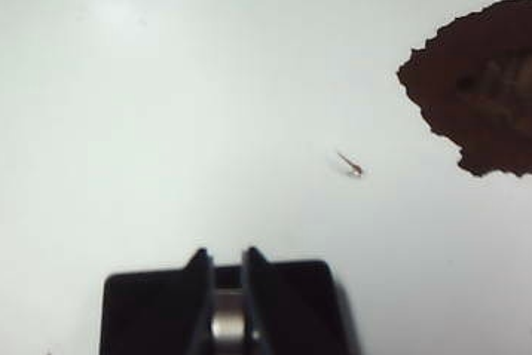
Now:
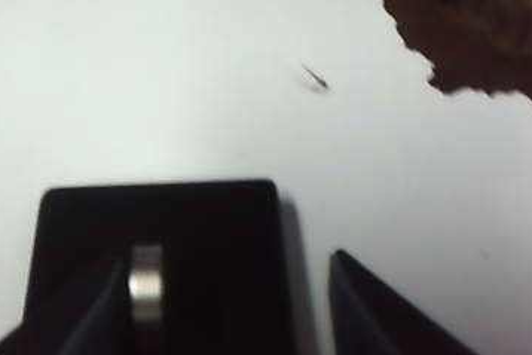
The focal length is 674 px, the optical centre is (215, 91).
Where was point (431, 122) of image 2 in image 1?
[465, 203]
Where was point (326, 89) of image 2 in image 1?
[360, 174]
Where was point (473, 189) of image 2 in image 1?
[512, 267]
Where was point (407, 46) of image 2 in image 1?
[433, 131]
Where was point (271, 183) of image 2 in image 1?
[324, 264]
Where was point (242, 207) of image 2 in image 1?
[300, 287]
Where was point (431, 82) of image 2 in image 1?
[460, 164]
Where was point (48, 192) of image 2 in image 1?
[109, 277]
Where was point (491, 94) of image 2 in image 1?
[519, 175]
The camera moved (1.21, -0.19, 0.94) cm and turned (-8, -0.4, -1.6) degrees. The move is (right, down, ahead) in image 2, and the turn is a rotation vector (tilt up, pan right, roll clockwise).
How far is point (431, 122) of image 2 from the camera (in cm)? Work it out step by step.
In image 1: (465, 203)
Lens distortion: small
Corrected for the turn = (465, 203) rotated by (8, 0.4, 1.6) degrees = (465, 115)
Shift in x = 465 - 431 = 34 px
Pixels from centre = 465 - 215 = 250 px
Depth = (focal length * move right - pixels from centre * move ahead) / shift = (674 * 1.21 - 250 * 0.94) / 34 = (815.54 - 235) / 34 = 580.54 / 34 = 17.1 cm
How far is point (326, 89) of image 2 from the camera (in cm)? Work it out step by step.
In image 1: (360, 174)
Lens distortion: small
Corrected for the turn = (360, 174) rotated by (8, 0.4, 1.6) degrees = (363, 84)
Shift in x = 363 - 326 = 37 px
Pixels from centre = 363 - 215 = 148 px
Depth = (focal length * move right - pixels from centre * move ahead) / shift = (674 * 1.21 - 148 * 0.94) / 37 = (815.54 - 139.12) / 37 = 676.42 / 37 = 18.3 cm
